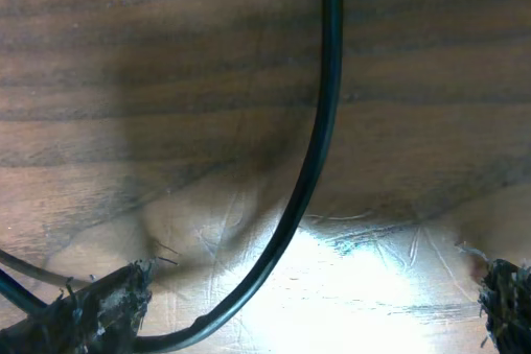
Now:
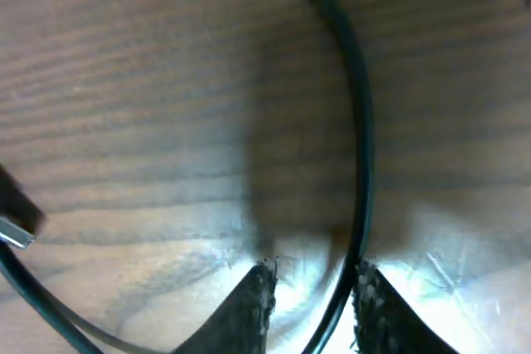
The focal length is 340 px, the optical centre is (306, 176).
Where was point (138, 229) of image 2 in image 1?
[60, 147]
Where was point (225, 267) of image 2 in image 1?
[167, 195]
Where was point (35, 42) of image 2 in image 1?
out of view
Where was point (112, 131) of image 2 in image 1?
[18, 17]
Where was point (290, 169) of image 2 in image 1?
[243, 75]
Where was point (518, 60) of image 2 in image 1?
out of view
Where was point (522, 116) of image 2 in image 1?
[509, 19]
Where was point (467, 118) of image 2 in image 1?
[449, 19]
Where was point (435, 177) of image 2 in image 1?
[409, 89]
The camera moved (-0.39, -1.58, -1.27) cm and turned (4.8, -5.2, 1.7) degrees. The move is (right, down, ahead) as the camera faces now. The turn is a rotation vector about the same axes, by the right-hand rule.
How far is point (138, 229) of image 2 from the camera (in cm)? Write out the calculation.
In image 1: (60, 147)
Lens distortion: small
With the camera's turn undone = (60, 147) rotated by (-4.8, 5.2, -1.7) degrees = (105, 183)
Parallax in y = 183 - 229 = -46 px
Pixels from centre = 183 - 176 = 7 px
Depth = (focal length × move down - pixels from centre × move ahead) / parallax = (340 × (-1.58) - 7 × (-1.27)) / (-46) = (-537.2 - (-8.89)) / (-46) = -528.31 / (-46) = 11.5 cm
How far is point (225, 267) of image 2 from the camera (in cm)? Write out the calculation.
In image 1: (167, 195)
Lens distortion: small
With the camera's turn undone = (167, 195) rotated by (-4.8, 5.2, -1.7) degrees = (202, 226)
Parallax in y = 226 - 267 = -41 px
Pixels from centre = 226 - 176 = 50 px
Depth = (focal length × move down - pixels from centre × move ahead) / parallax = (340 × (-1.58) - 50 × (-1.27)) / (-41) = (-537.2 - (-63.5)) / (-41) = -473.7 / (-41) = 11.6 cm
